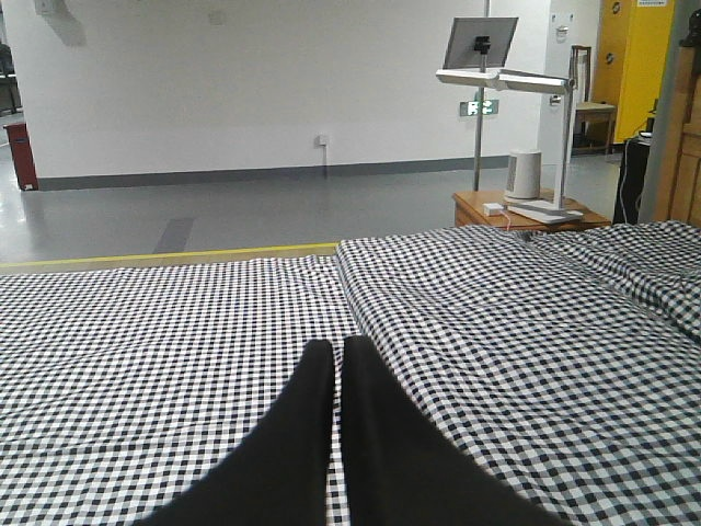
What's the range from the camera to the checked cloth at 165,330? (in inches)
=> The camera is 45 inches from the checked cloth at 165,330.
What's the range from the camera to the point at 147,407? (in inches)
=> The camera is 35 inches from the point at 147,407.
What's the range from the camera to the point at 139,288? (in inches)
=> The camera is 53 inches from the point at 139,288.
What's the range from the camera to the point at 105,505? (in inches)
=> The camera is 27 inches from the point at 105,505.
